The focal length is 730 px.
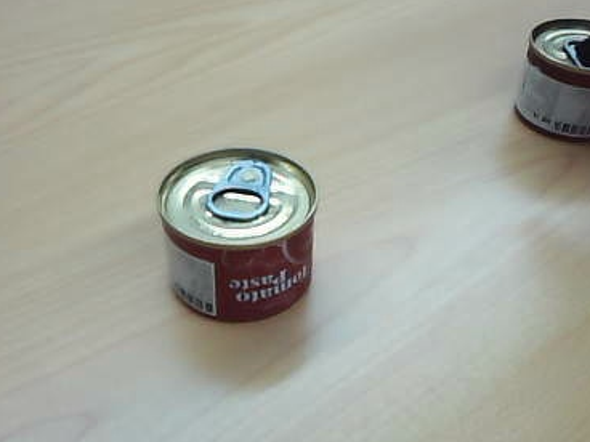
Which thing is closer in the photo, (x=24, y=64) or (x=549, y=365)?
(x=549, y=365)

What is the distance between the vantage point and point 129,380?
237mm

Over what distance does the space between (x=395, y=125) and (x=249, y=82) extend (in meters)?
0.083

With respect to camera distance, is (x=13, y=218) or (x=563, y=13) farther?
(x=563, y=13)

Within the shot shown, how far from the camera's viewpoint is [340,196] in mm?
314

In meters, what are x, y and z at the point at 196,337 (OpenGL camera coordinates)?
(-0.034, -0.040, -0.252)

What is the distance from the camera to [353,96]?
1.245 feet

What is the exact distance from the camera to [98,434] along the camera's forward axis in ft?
0.725

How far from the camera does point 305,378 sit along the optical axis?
0.777 feet

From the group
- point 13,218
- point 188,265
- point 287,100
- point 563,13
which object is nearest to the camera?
point 188,265

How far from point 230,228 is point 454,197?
119 mm

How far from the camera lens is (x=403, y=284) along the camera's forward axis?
10.71 inches

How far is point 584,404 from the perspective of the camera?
0.751 ft

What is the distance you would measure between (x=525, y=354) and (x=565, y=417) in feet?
0.088

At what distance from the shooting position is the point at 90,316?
0.259 m

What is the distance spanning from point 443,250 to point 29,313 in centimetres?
15.6

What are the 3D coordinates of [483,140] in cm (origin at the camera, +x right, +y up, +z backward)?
(9.1, 3.9, -35.0)

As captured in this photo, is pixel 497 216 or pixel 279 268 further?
pixel 497 216

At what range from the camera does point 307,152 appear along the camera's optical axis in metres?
0.339

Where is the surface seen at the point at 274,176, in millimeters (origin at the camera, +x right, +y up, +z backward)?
(-7, 15, -258)

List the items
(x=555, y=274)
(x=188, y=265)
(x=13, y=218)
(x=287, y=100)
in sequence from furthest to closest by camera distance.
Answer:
1. (x=287, y=100)
2. (x=13, y=218)
3. (x=555, y=274)
4. (x=188, y=265)

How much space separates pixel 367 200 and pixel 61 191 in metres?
0.130

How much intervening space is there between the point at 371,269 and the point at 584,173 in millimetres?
121
